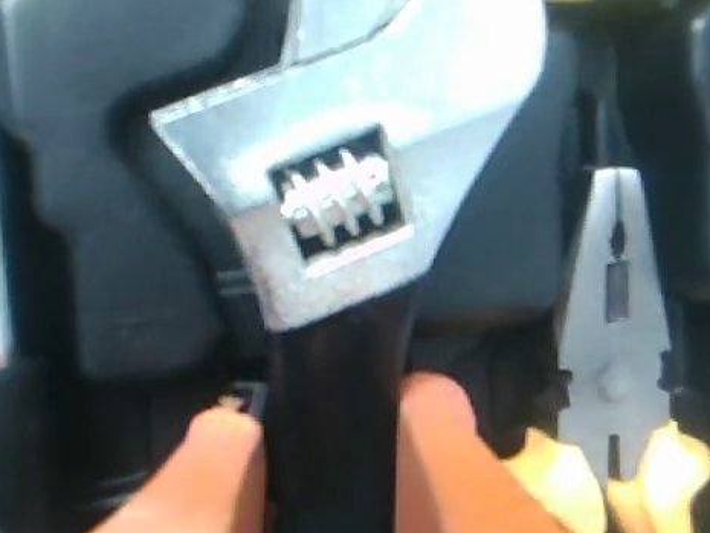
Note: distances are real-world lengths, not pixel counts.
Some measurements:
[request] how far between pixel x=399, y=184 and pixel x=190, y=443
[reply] 4.2 centimeters
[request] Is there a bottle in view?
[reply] No
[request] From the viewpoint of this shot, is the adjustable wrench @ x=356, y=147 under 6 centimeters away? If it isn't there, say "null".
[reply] No
